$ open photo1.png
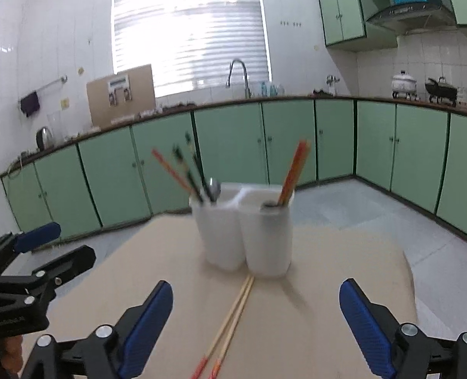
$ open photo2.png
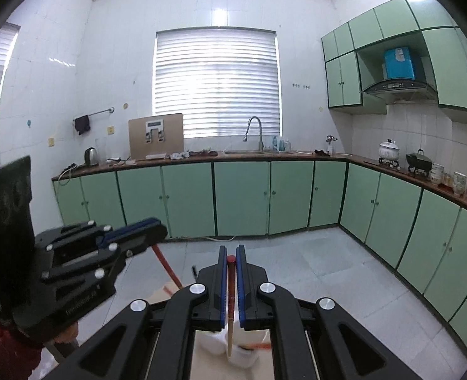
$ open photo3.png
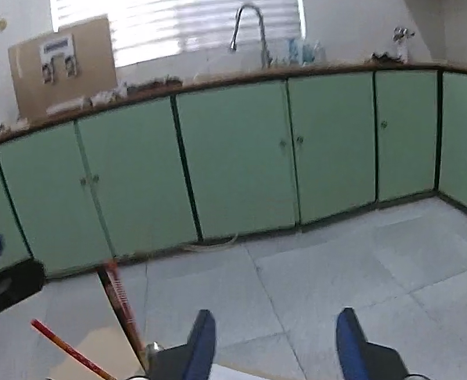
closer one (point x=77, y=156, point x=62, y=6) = point x=77, y=156
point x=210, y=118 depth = 150.7 centimetres
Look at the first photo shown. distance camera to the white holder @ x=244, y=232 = 32.9 centimetres
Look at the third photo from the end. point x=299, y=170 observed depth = 25.3 centimetres
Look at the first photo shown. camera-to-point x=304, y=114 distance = 172.4 centimetres
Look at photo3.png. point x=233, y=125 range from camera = 152.8 centimetres
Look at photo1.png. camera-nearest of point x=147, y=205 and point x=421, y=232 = point x=421, y=232
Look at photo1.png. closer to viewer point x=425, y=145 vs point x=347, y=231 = point x=347, y=231
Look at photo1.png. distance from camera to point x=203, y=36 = 186.1 centimetres
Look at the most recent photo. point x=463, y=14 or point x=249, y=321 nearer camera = point x=249, y=321
